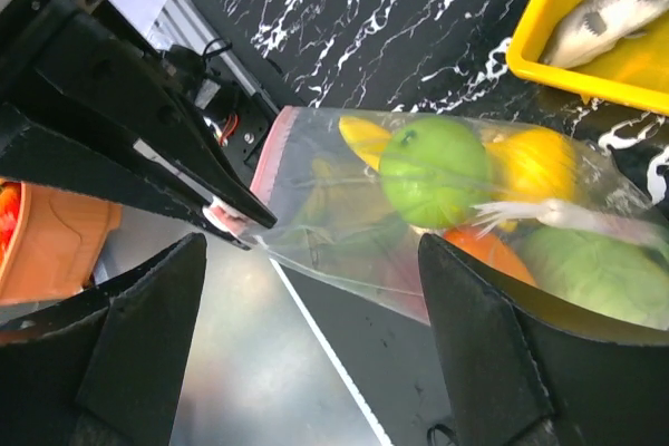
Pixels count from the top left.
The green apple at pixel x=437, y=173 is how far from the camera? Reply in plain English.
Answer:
The green apple at pixel x=437, y=173 is at a depth of 29.6 cm.
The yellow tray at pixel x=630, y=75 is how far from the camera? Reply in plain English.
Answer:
The yellow tray is at a depth of 35.4 cm.
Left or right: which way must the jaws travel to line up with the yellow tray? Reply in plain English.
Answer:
Aligning the TCP with the yellow tray requires a shift to the right.
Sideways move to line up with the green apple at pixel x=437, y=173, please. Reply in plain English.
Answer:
To be in line with the green apple at pixel x=437, y=173, the fingertips should slide 8.4 cm right.
